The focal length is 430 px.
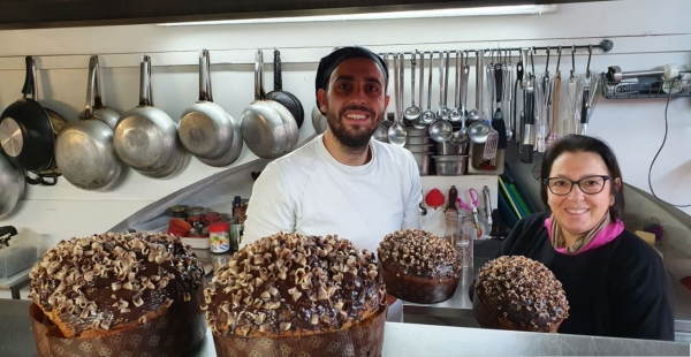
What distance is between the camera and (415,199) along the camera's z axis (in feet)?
5.63

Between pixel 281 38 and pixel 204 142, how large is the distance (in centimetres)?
68

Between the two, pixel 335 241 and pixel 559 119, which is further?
pixel 559 119

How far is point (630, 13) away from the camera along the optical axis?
79.7 inches

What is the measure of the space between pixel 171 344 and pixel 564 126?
2150 mm

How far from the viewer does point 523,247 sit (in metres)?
1.57

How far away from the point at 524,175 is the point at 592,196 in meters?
1.47

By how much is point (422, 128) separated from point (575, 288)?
47.9 inches

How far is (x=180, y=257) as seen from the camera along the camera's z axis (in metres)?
0.64

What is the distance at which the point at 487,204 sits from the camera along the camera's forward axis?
2295 mm

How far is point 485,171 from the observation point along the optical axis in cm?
234

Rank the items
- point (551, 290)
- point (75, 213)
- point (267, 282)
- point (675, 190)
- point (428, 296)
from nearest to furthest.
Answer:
point (267, 282)
point (551, 290)
point (428, 296)
point (675, 190)
point (75, 213)

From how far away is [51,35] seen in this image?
2.35m

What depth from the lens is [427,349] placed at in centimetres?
65

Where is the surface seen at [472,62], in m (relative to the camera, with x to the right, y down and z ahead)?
(0.67, -0.61, 2.25)

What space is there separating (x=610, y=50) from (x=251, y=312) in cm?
222

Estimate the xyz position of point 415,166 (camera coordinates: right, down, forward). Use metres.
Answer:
(0.29, -0.05, 1.76)

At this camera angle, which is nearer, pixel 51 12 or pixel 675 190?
pixel 51 12

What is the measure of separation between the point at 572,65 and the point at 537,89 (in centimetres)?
20

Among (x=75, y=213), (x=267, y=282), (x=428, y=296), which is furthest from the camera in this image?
(x=75, y=213)

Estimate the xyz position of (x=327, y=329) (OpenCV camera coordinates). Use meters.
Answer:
(-0.02, 0.19, 0.53)

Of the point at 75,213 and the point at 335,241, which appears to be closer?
the point at 335,241

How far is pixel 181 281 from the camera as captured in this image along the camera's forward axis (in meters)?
0.60
